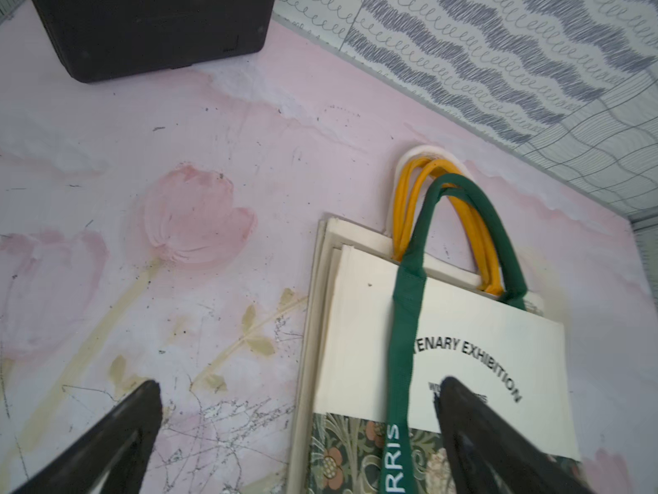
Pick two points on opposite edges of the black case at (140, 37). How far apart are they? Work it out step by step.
Physical span ≈ 22.6 cm
Opposite edges: (48, 37), (266, 37)
Span in pixels = 266 - 48 = 218 px
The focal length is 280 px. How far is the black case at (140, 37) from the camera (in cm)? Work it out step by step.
Distance = focal length · physical span / span in pixels = 280 · 22.6 / 218 = 29.0 cm
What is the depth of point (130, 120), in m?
0.303
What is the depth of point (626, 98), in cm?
45.9
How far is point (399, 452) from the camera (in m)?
0.259
